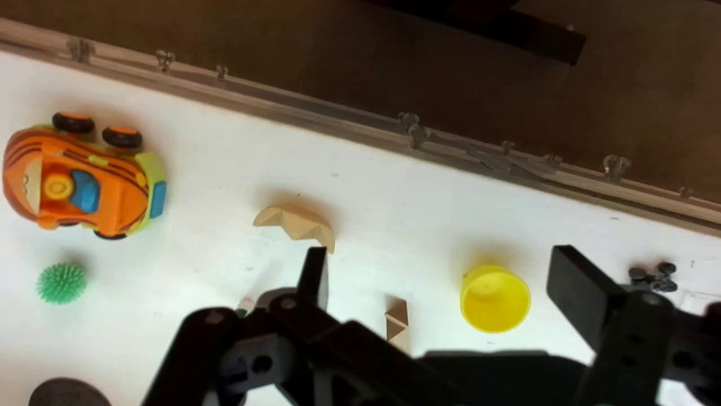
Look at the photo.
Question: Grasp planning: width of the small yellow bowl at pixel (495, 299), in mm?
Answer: 60 mm

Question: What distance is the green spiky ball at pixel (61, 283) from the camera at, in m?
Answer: 0.370 m

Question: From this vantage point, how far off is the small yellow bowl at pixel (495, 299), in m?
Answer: 0.361 m

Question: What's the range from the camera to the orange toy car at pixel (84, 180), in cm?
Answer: 32.5 cm

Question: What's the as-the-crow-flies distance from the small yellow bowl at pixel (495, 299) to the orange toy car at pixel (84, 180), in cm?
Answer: 35.2 cm

